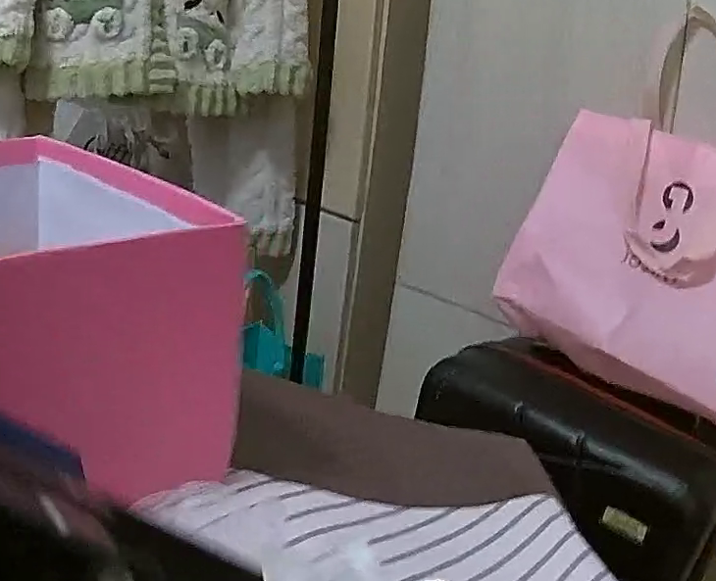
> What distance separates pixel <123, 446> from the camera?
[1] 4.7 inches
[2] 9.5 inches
2
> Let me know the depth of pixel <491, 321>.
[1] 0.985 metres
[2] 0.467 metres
1
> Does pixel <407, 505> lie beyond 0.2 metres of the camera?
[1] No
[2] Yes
2
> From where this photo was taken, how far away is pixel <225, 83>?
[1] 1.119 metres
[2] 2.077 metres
1
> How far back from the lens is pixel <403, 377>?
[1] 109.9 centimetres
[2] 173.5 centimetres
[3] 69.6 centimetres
1
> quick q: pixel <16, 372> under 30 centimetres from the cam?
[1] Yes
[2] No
1
